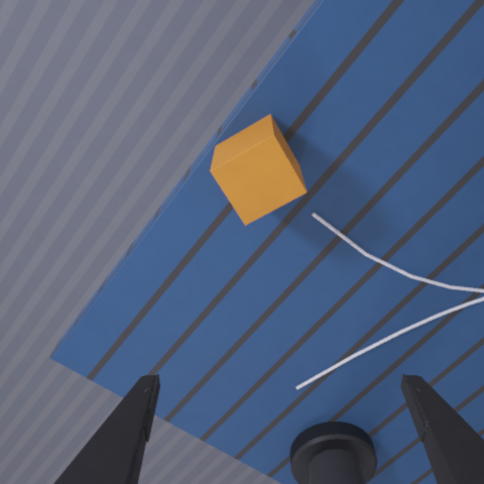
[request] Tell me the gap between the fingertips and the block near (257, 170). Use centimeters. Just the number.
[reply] 21.1
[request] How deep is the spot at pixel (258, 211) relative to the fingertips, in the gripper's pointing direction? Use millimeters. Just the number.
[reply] 210
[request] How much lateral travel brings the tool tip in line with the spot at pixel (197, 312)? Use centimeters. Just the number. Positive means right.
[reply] -5.7
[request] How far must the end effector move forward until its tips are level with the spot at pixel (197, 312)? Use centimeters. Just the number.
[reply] 26.8
